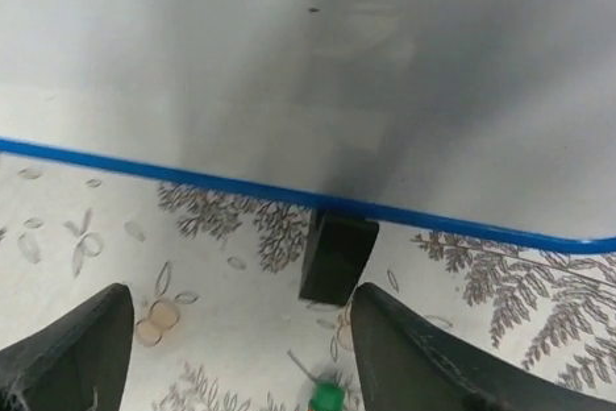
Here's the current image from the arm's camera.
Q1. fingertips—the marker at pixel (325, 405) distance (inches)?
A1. Around 1.9 inches

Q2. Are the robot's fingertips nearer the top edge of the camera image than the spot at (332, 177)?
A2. No

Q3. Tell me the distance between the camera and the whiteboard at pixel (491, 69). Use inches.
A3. Around 4.0 inches

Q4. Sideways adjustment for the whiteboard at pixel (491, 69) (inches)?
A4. 1.8 inches to the right

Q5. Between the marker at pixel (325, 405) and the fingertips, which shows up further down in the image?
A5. The marker at pixel (325, 405)

